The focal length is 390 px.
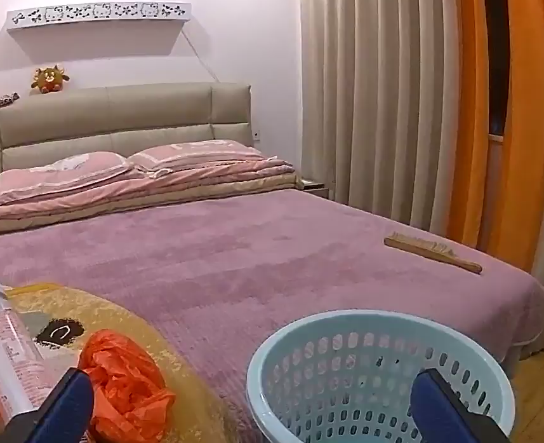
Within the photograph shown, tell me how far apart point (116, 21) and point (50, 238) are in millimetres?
1603

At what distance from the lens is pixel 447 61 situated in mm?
1733

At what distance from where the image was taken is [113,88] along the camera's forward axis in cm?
216.2

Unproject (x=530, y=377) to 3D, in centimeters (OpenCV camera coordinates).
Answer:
(110.2, 61.3, 128.4)

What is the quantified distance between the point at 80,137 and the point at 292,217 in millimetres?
1357

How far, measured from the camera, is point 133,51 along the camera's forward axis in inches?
89.32

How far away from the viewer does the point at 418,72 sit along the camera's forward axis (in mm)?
1953

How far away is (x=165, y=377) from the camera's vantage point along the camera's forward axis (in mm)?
308

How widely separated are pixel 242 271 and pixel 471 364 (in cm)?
71.1

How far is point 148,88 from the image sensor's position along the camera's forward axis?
2.258 meters

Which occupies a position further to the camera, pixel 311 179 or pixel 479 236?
pixel 311 179

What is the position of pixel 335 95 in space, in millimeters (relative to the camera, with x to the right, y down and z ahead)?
(428, -853, 2532)

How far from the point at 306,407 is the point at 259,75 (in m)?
2.654

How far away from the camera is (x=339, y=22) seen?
2.314m

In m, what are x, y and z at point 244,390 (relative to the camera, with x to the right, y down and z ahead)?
(-0.042, 0.262, 0.570)

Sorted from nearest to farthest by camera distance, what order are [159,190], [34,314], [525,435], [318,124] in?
[34,314]
[525,435]
[159,190]
[318,124]

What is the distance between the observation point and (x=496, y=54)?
61.77 inches

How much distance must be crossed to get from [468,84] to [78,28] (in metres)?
2.248

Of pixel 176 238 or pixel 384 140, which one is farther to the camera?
pixel 384 140

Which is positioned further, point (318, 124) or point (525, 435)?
point (318, 124)

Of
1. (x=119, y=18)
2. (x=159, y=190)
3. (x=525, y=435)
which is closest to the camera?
(x=525, y=435)

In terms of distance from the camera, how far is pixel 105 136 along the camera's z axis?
6.911 feet

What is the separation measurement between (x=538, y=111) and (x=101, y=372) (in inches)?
72.84
